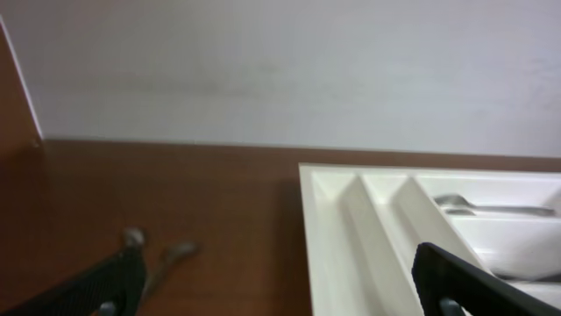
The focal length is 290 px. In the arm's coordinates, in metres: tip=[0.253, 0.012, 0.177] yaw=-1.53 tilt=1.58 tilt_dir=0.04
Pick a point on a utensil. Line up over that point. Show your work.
Utensil: at (454, 204)
Where the gripper would land: below the picture
Offset right in the picture ~ 0.274 m
Offset up in the picture ~ 0.294 m
Picture right, in the arm's axes = (cos(yaw), sin(yaw)) = (cos(-1.53), sin(-1.53)) = (0.041, -0.999)
Picture up, in the arm's axes = (-sin(yaw), cos(yaw)) = (0.999, 0.041)
Move = offset right * picture right + offset up * picture up = 0.274 * (0.041, -0.999) + 0.294 * (0.999, 0.041) = (0.305, -0.262) m
Target = tip + move = (0.253, 0.012) + (0.305, -0.262) = (0.558, -0.250) m
Distance to move = sqrt(0.305**2 + (-0.262)**2) = 0.402 m
Lined up before the move (within 0.02 m)? 0.402 >= 0.02, so no
